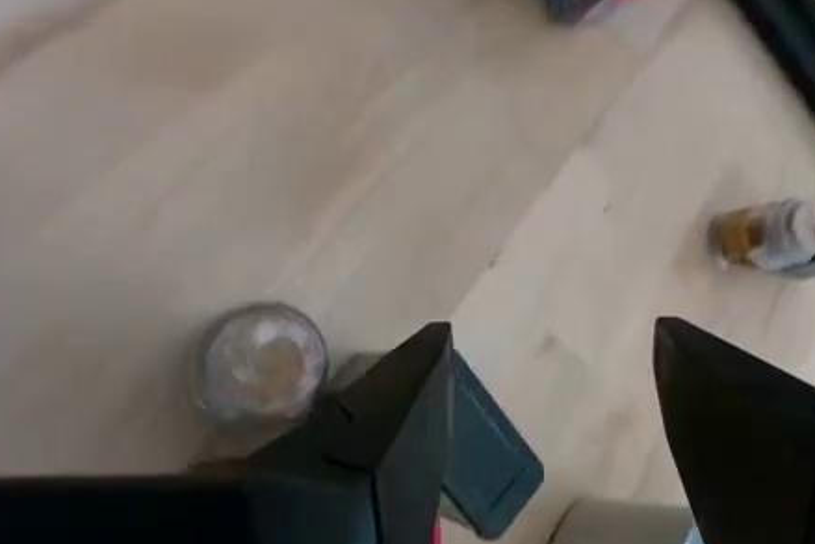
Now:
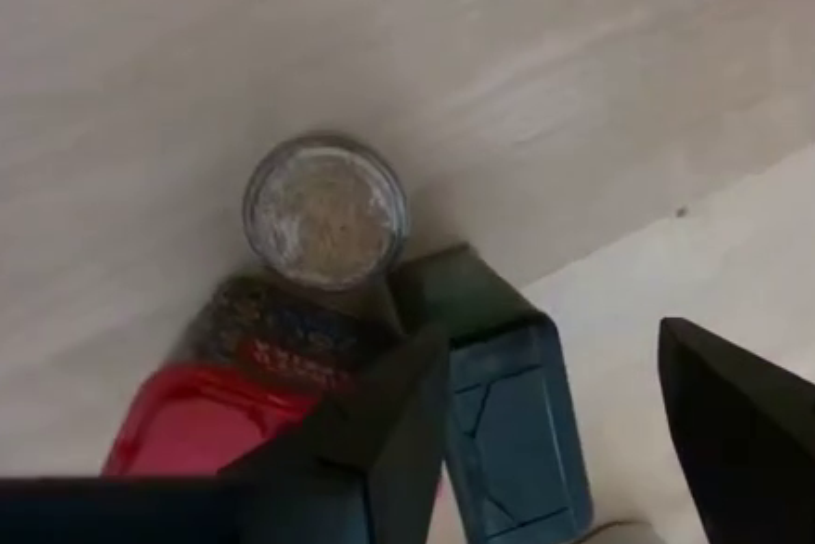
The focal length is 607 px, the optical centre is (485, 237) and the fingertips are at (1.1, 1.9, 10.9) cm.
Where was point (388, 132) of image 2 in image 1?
[271, 292]
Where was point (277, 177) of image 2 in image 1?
[221, 343]
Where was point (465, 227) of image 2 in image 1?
[353, 340]
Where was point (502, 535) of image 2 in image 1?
[493, 509]
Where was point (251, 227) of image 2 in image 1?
[205, 395]
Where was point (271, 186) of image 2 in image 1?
[218, 350]
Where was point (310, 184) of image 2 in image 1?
[246, 341]
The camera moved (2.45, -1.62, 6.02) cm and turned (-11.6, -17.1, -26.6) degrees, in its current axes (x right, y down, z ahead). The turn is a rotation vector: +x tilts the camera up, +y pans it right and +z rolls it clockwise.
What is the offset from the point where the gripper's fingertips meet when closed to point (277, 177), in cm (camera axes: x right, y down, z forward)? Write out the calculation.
Same point in image 1: (221, 343)
Lens distortion: small
Without the rotation = (221, 343) rotated by (11.6, 17.1, 26.6) degrees = (421, 140)
Parallax in x = 421 - 277 = 144 px
Pixels from centre = 421 - 485 = -64 px
Depth = (focal length * move right - pixels from centre * move ahead) / parallax = (607 * 2.45 - (-64) * 6.02) / 144 = (1487.15 - (-385.28)) / 144 = 1872.43 / 144 = 13.0 cm
Right of the camera = (x - centre x) * depth / focal length = (277 - 485) * 13.0 / 607 = -4.5 cm
Down from the camera = (y - centre y) * depth / focal length = (177 - 237) * 13.0 / 607 = -1.3 cm
Offset = (right, down, depth) - fingertips = (-4.5, -1.3, 13.0) - (1.1, 1.9, 10.9) = (-5.6, -3.2, 2.1) cm
Is that point where the fingertips would close? no
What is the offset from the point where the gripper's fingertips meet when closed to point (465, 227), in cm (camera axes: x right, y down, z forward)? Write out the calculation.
Same point in image 1: (353, 340)
Lens distortion: small
Without the rotation = (353, 340) rotated by (11.6, 17.1, 26.6) degrees = (528, 192)
Parallax in x = 528 - 465 = 63 px
Pixels from centre = 528 - 485 = 43 px
Depth = (focal length * move right - pixels from centre * move ahead) / parallax = (607 * 2.45 - 43 * 6.02) / 63 = (1487.15 - 258.86) / 63 = 1228.29 / 63 = 19.5 cm
Right of the camera = (x - centre x) * depth / focal length = (465 - 485) * 19.5 / 607 = -0.6 cm
Down from the camera = (y - centre y) * depth / focal length = (227 - 237) * 19.5 / 607 = -0.3 cm
Offset = (right, down, depth) - fingertips = (-0.6, -0.3, 19.5) - (1.1, 1.9, 10.9) = (-1.7, -2.2, 8.6) cm
Is that point where the fingertips would close? no
